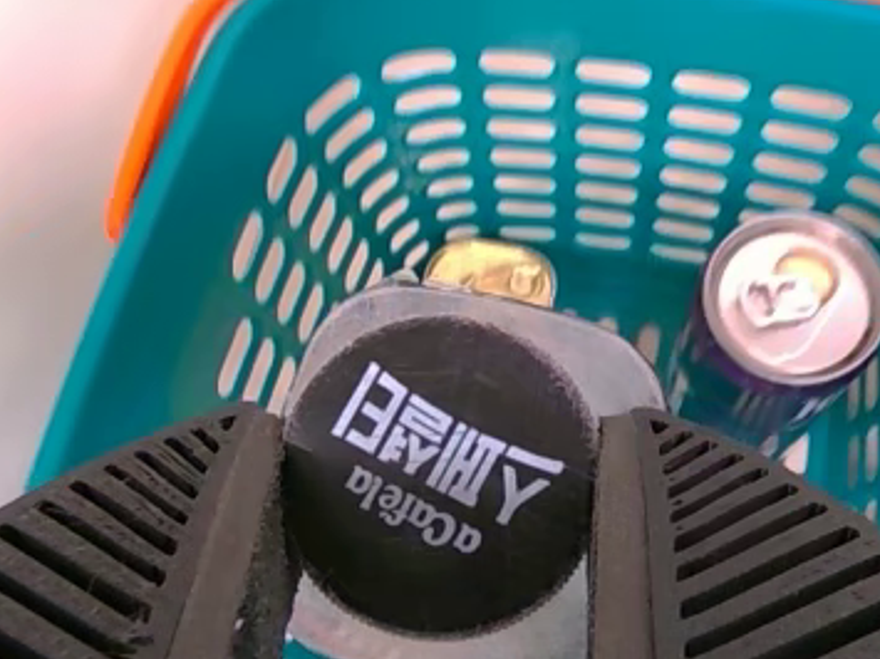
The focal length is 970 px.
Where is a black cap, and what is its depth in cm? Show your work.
Position in the image: (442, 444)
Edge pixels: (441, 318), (441, 632)
Apparent size = 632 − 318 = 314 px
Real size ≈ 3.8 cm
Depth = focal length × real size ÷ apparent size = 970 × 3.8 ÷ 314 = 11.7 cm
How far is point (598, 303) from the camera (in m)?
0.458
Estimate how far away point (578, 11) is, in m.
0.319
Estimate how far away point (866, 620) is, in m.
0.085
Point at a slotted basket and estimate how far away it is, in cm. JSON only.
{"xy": [375, 95], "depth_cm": 35.1}
